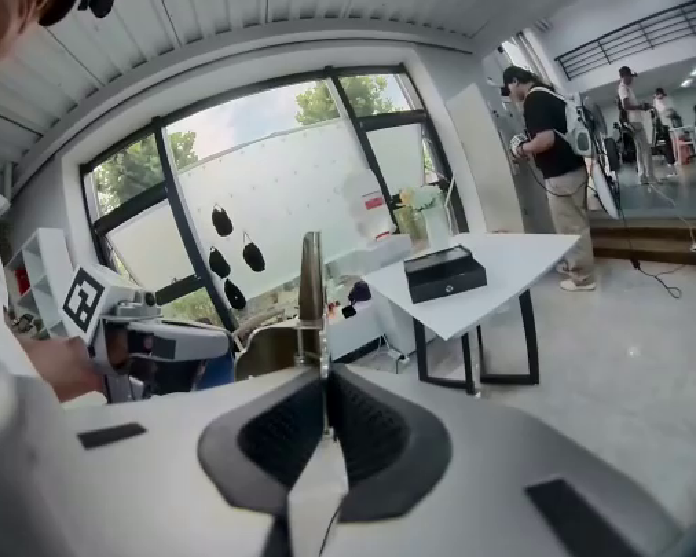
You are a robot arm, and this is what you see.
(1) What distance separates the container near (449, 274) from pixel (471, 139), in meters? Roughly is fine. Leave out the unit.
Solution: 1.9
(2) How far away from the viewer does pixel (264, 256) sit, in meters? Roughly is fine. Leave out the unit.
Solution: 1.7
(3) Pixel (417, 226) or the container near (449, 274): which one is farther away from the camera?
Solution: pixel (417, 226)
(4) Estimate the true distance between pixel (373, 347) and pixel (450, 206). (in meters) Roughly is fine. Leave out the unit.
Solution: 1.8
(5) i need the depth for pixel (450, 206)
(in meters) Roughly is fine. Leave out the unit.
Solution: 2.2
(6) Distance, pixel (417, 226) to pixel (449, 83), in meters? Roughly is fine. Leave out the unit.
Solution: 1.7
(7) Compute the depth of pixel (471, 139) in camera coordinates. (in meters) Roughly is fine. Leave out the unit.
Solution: 1.6
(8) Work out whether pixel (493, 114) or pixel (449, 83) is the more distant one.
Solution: pixel (449, 83)
